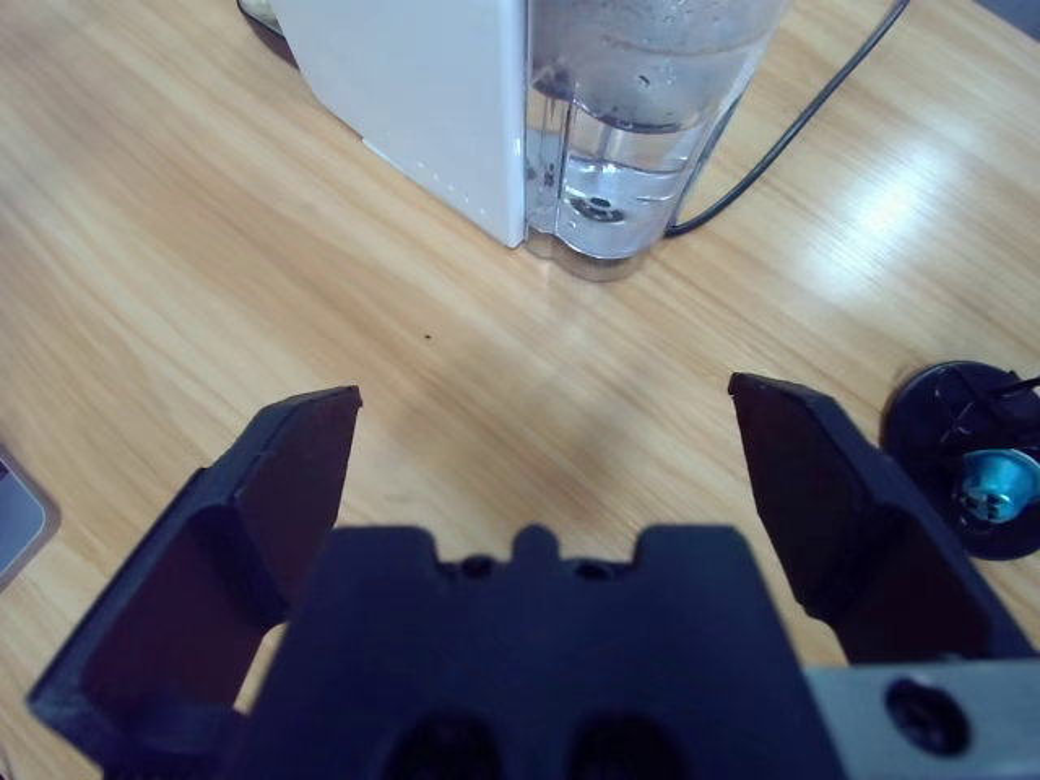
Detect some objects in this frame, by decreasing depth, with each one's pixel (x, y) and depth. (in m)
black capsule holder: [943, 413]; 0.263 m
gray tablet: [28, 519]; 0.237 m
white coffee machine: [584, 127]; 0.191 m

